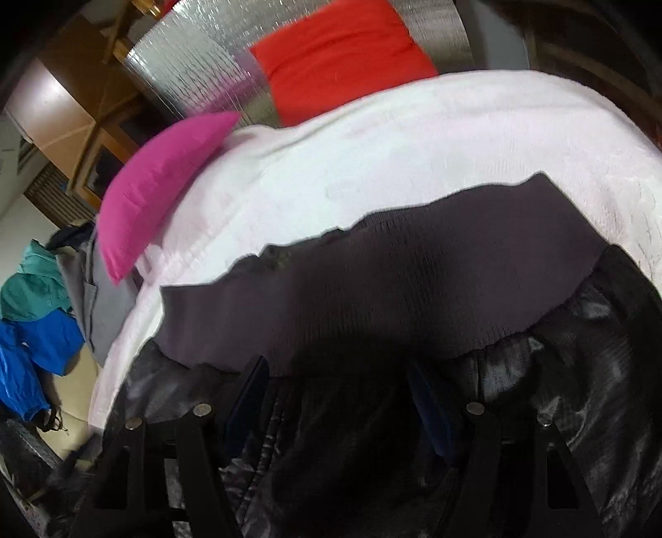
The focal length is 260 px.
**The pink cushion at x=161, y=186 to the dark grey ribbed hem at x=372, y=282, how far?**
Roughly 17.3 inches.

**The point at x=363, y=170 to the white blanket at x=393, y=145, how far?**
Roughly 2.0 inches.

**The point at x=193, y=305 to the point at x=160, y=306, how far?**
Roughly 8.8 inches.

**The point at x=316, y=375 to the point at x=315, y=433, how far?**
Roughly 1.2 inches.

